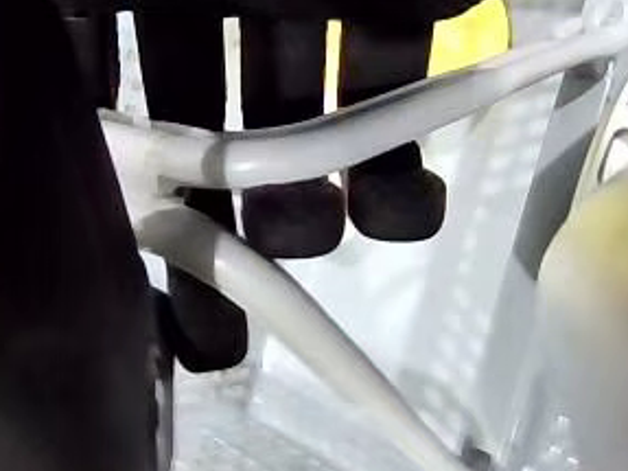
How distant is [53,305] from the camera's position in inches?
2.18

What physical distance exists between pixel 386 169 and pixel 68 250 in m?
0.079

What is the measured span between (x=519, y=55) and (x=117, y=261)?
0.105 meters

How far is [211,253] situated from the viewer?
0.098 meters

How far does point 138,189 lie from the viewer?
0.310 ft

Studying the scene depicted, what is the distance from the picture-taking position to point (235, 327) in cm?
11.1

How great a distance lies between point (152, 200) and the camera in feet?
0.314

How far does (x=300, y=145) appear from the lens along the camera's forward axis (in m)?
0.098

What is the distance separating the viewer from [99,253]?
0.061 metres

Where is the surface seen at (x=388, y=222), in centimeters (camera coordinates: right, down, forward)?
(1.4, -0.3, 12.7)

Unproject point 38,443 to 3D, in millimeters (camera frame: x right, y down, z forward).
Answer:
(-25, 18, 62)

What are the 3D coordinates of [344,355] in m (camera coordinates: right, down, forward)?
(0.005, 0.020, 0.120)

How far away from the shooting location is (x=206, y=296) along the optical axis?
4.14 inches

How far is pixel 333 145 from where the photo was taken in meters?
0.100
